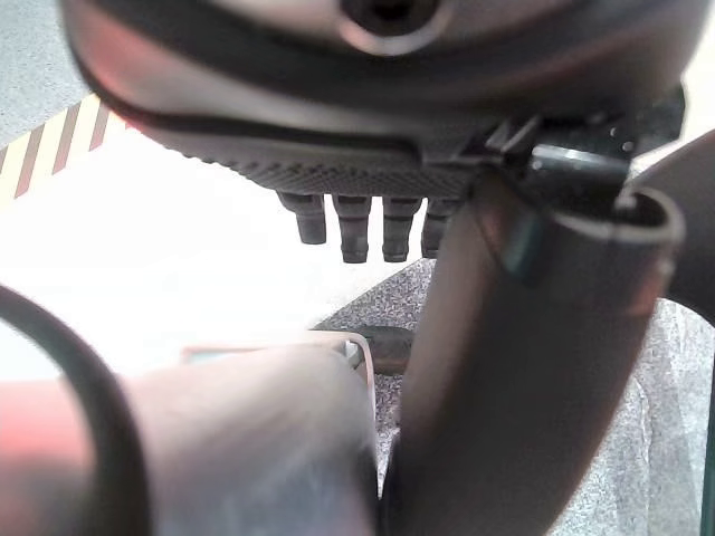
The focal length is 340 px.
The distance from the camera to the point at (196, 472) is 9 centimeters.
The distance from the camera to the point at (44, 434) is 10 centimeters.
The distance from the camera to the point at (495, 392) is 8 centimeters.
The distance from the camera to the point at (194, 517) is 9 centimeters.
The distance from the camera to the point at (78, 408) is 10 centimeters.
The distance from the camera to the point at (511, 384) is 8 centimeters.
